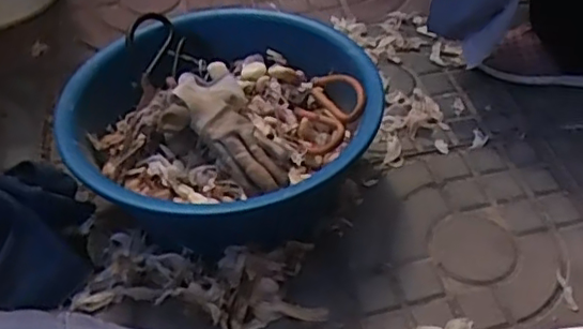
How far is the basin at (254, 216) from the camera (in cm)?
73.2
